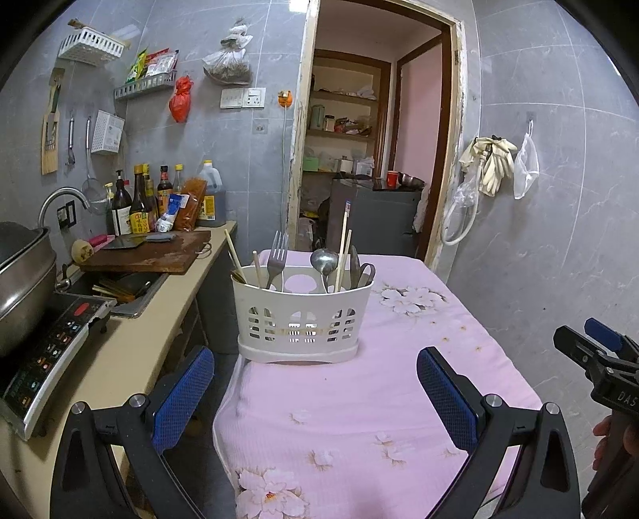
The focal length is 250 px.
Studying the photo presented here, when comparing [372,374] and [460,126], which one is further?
[460,126]

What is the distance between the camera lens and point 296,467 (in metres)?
0.199

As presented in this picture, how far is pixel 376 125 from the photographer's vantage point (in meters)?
1.901

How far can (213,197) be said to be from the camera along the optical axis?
2.599 ft

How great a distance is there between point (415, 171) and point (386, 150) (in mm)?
524

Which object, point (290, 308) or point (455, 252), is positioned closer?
point (290, 308)

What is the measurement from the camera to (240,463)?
0.198 metres

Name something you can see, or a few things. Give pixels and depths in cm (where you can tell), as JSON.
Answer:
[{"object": "wooden cutting board", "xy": [152, 254], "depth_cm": 54.3}, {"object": "steel pot", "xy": [20, 280]}, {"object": "pink flowered tablecloth", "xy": [360, 399], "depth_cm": 29.6}, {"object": "white slotted utensil caddy", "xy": [302, 319], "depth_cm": 31.0}, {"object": "doorway", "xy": [372, 160], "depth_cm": 197.5}, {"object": "sink", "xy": [124, 284], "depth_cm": 47.9}]

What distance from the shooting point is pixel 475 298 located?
3.169 feet

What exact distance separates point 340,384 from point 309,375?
0.149ft

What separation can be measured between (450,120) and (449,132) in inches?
2.61

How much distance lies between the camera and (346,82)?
1745 millimetres

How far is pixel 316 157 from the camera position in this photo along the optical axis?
1917 mm

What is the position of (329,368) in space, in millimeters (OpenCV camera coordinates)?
(21, 133, 347)

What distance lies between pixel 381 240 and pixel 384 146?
3.530 ft

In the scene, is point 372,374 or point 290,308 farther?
point 372,374

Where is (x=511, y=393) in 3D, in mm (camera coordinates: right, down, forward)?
(329, 193, 282)

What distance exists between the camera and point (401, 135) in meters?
1.685
